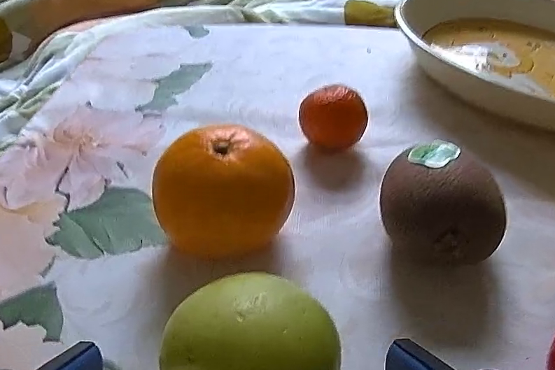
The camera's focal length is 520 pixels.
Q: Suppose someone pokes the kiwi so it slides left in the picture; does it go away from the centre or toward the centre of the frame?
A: toward the centre
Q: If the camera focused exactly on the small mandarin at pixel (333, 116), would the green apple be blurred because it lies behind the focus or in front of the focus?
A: in front of the focus
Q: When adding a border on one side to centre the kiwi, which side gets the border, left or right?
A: right
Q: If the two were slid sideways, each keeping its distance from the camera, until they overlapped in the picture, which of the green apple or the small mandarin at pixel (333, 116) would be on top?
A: the green apple
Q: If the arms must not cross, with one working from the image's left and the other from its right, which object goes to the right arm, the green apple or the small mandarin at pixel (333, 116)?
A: the small mandarin
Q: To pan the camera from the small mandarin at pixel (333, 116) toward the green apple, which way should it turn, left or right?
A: left
